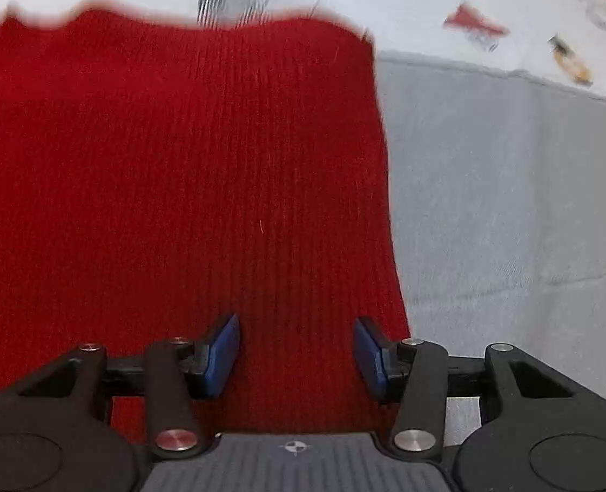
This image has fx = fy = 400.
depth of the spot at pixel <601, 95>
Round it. About 34 cm
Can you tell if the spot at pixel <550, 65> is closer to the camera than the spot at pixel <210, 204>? No
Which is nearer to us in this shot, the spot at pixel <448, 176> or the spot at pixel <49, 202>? The spot at pixel <49, 202>
